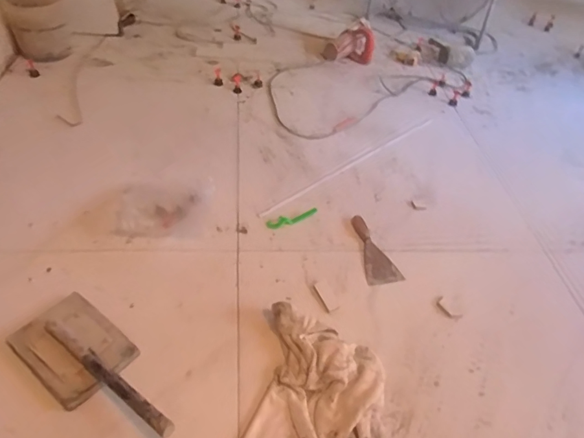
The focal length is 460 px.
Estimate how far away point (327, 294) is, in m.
1.02
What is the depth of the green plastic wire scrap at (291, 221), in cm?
118.2
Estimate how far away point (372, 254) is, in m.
1.13
